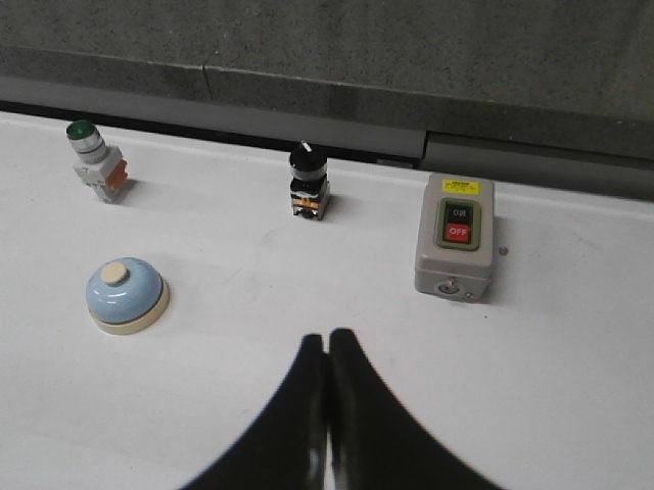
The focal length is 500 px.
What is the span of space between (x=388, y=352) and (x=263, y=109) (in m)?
0.286

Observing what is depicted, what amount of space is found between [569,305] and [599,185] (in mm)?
149

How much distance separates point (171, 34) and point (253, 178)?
17.5cm

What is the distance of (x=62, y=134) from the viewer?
583 mm

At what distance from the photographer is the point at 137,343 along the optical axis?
0.403m

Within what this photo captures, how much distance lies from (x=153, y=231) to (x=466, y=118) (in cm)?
31.0

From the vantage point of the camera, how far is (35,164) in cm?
55.0

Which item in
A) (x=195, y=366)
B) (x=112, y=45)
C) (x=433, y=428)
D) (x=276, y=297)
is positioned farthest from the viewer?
(x=112, y=45)

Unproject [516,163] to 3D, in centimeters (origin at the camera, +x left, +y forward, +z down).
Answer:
(-19.1, 50.0, -6.9)

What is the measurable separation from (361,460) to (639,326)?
0.417 meters

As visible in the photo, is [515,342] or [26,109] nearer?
[515,342]

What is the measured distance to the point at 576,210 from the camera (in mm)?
484

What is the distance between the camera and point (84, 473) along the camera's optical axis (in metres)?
0.340

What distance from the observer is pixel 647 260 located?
443 mm

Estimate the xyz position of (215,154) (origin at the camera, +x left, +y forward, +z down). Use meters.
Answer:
(0.119, 0.552, -0.086)

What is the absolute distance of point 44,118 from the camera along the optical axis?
601 mm

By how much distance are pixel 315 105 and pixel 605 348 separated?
1.064ft

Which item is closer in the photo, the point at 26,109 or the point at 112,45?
the point at 112,45

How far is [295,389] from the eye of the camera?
8.6 cm

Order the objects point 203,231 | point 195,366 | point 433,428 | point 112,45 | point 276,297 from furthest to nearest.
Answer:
point 112,45
point 203,231
point 276,297
point 195,366
point 433,428

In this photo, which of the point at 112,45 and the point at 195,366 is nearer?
the point at 195,366

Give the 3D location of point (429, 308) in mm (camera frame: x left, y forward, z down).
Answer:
(-88, 417, 63)

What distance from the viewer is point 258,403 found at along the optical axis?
1.211 ft
